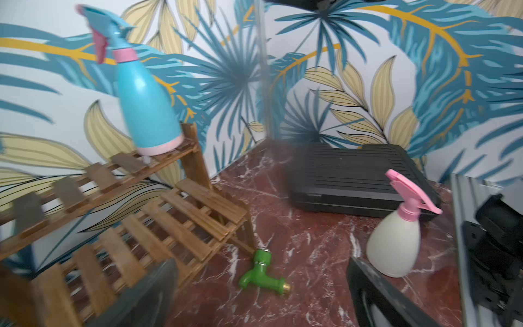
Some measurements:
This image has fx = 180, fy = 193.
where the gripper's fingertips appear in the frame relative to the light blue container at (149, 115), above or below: Below
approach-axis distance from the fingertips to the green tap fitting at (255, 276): 18 centimetres
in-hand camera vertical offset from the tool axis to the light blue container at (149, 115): Up by 2 centimetres
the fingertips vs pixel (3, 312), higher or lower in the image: Higher
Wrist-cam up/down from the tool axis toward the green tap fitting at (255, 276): Down
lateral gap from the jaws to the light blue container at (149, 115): Left by 18 centimetres
